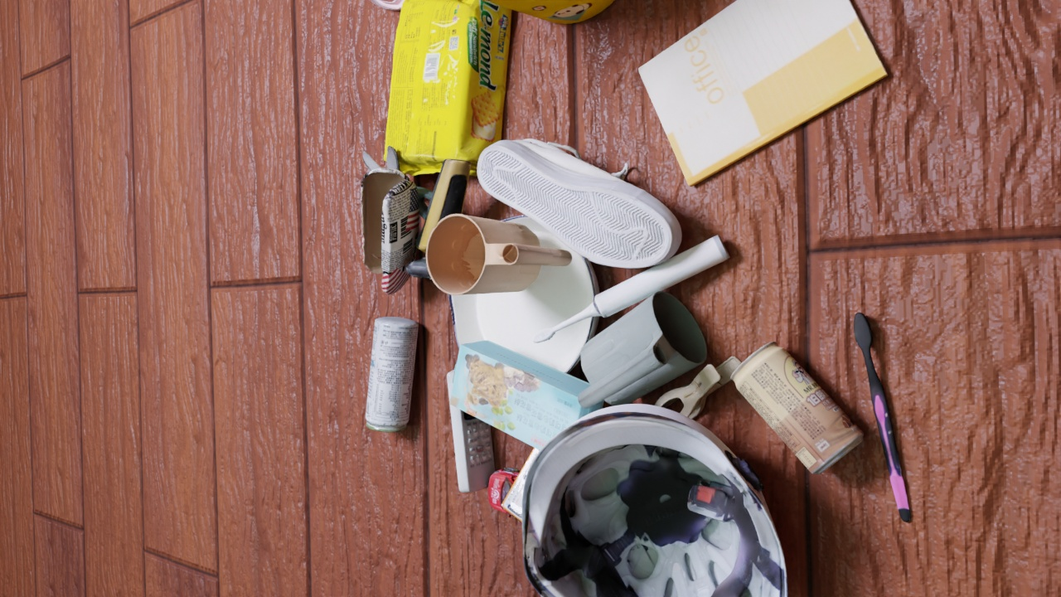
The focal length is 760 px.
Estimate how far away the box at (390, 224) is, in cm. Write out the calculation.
Edge pixels: (390, 170), (390, 294)
Physical size across the line of sight ≈ 15.3 cm
Size in pixels = 294 - 170 = 124 px
Depth = focal length * physical size / size in pixels = 760 * 15.3 / 124 = 93.8 cm
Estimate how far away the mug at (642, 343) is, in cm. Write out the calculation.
Edge pixels: (578, 398), (702, 331)
Physical size across the line of sight ≈ 14.1 cm
Size in pixels = sqrt((702 - 578)^2 + (398 - 331)^2) = 141 px
Depth = focal length * physical size / size in pixels = 760 * 14.1 / 141 = 76.0 cm
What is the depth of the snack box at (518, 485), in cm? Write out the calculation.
Edge pixels: (582, 408), (510, 514)
Physical size across the line of sight ≈ 14.1 cm
Size in pixels = sqrt((582 - 510)^2 + (514 - 408)^2) = 128 px
Depth = focal length * physical size / size in pixels = 760 * 14.1 / 128 = 83.7 cm
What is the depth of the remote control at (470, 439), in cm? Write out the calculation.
Edge pixels: (453, 371), (466, 493)
Physical size across the line of sight ≈ 15.0 cm
Size in pixels = sqrt((466 - 453)^2 + (493 - 371)^2) = 123 px
Depth = focal length * physical size / size in pixels = 760 * 15.0 / 123 = 92.7 cm
